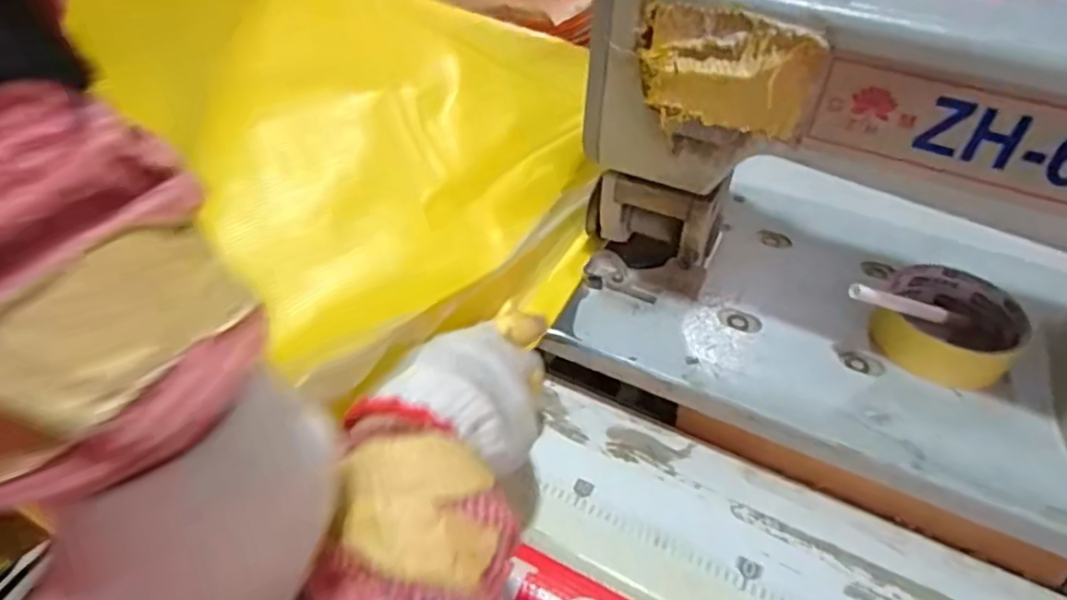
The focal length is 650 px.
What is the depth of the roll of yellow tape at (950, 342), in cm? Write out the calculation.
Edge pixels: (886, 287), (1019, 357)
True size ≈ 9.4 cm
Apparent size = √((1019 - 886)² + (357 - 287)²) = 150 px
Depth = focal length · true size / apparent size = 650 · 9.4 / 150 = 40.7 cm
